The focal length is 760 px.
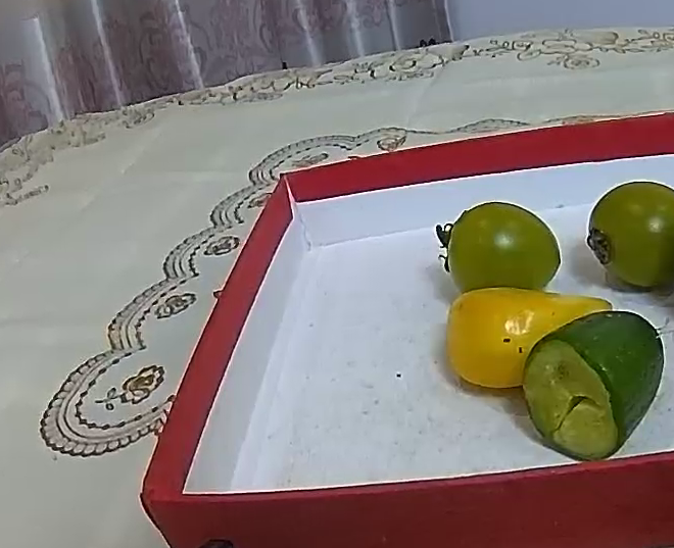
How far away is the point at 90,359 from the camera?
0.293 meters

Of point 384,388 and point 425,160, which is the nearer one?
point 384,388

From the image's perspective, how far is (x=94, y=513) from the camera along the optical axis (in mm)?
209

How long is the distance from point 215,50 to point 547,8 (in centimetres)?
58.1

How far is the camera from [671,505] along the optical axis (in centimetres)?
13.8

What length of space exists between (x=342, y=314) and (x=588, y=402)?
0.114 meters

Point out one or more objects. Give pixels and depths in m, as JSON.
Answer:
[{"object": "shallow red tray", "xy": [479, 516], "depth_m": 0.143}]

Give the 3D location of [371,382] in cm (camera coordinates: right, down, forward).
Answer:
(1.0, 3.2, 22.9)

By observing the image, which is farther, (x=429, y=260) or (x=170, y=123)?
(x=170, y=123)

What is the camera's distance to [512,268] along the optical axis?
0.749 feet

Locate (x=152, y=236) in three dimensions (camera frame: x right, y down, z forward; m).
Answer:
(-0.096, -0.021, 0.390)

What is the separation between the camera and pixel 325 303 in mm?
278

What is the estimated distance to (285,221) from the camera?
302mm

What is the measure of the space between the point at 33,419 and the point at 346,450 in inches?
5.15

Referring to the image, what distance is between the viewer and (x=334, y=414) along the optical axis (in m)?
0.219

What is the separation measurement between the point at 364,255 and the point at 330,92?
28.7 centimetres

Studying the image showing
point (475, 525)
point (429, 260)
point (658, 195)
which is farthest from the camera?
point (429, 260)

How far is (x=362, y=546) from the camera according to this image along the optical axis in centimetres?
15.2
